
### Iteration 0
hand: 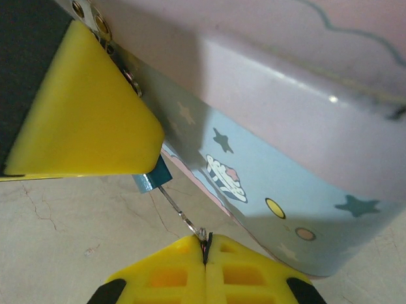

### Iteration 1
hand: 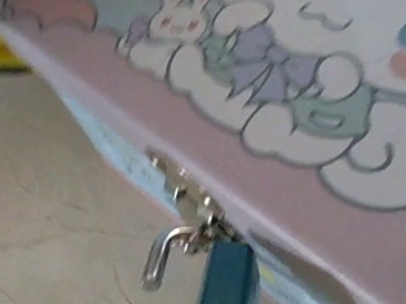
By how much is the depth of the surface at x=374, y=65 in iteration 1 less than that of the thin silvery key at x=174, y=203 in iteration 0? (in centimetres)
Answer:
3.7 centimetres
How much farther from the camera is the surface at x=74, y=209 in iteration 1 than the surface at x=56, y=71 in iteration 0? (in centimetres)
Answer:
15.7 centimetres
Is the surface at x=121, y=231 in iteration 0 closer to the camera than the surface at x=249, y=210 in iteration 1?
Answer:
no
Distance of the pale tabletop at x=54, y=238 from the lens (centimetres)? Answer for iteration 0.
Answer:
17.2 centimetres
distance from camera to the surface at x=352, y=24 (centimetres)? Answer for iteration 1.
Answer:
11.7 centimetres
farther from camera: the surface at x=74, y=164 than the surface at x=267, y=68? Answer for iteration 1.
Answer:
yes
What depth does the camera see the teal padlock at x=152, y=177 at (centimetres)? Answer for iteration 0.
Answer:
8.6 centimetres
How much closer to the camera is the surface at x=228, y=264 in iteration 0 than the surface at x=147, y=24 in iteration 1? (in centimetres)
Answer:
6.1 centimetres
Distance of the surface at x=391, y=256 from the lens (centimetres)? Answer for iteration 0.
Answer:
10.4 centimetres
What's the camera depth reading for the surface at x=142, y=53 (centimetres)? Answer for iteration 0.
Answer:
6.1 centimetres
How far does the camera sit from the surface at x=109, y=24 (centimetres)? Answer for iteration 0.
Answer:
6.4 centimetres
